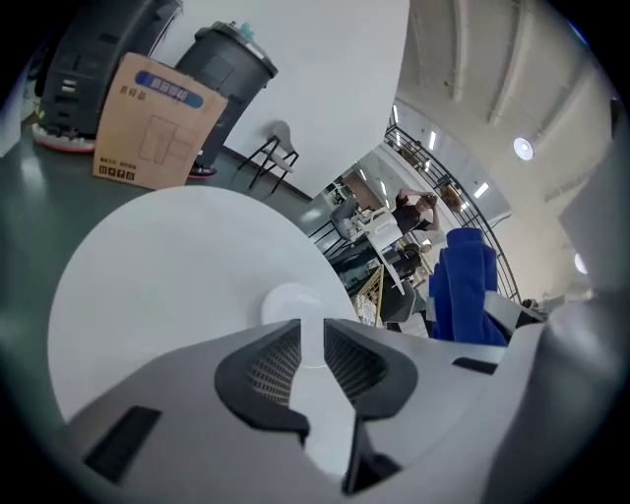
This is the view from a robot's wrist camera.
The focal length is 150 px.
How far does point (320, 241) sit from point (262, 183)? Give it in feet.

4.2

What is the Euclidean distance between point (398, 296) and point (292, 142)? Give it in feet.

7.6

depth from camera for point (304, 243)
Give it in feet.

1.3

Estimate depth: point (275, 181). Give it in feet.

7.5

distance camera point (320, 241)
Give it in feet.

8.2

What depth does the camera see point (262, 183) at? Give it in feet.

6.3

